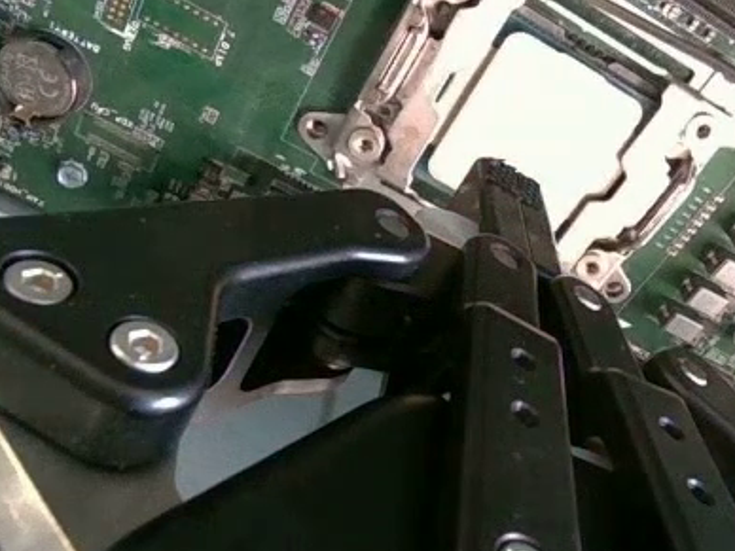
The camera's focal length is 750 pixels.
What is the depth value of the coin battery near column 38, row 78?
Maybe 190 mm.

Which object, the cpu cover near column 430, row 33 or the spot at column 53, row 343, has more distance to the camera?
I think the cpu cover near column 430, row 33.

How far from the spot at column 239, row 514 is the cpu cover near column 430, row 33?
Somewhere around 134 mm.

